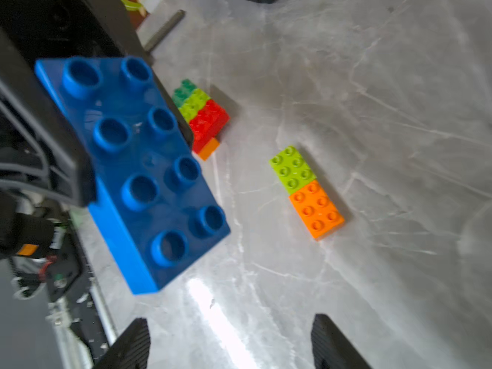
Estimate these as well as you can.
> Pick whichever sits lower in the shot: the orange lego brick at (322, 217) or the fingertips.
The fingertips.
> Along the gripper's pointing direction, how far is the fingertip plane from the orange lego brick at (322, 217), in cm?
Approx. 14.1 cm.
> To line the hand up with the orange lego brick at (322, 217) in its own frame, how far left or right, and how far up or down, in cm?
9.3 cm to the right, 4.1 cm down.
